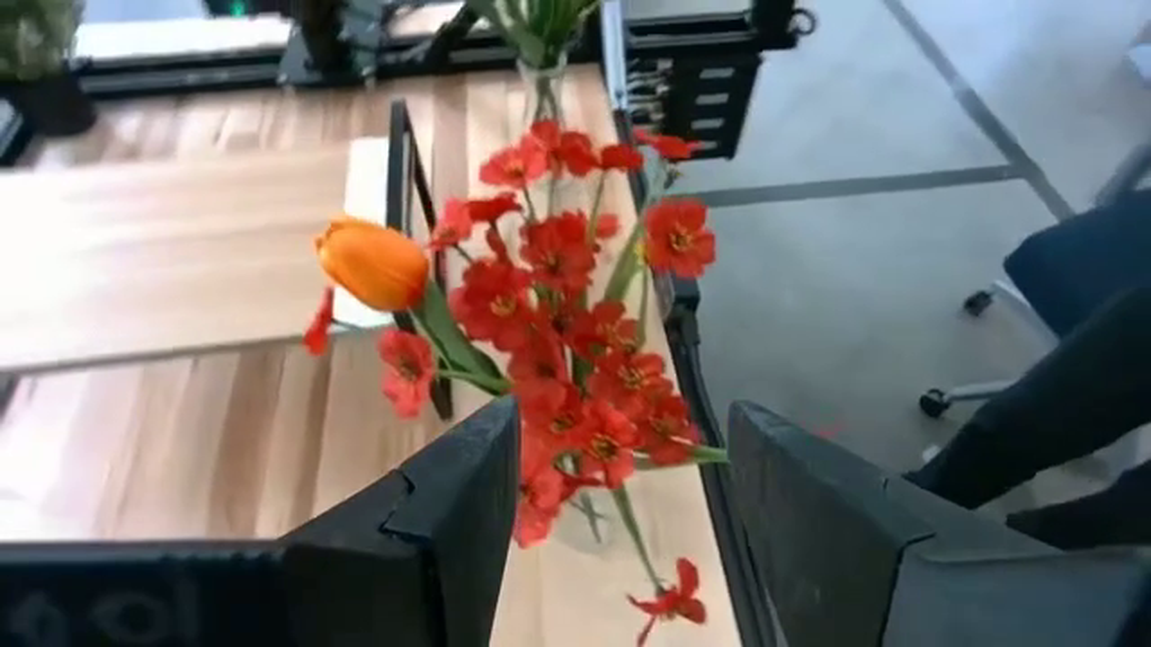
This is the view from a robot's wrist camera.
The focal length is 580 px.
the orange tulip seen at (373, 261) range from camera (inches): 8.6
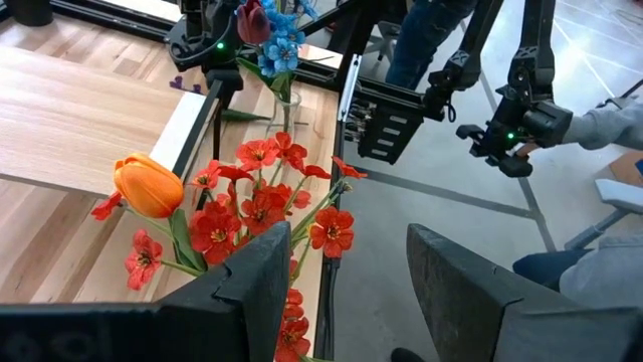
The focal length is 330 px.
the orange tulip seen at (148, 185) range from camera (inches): 7.7
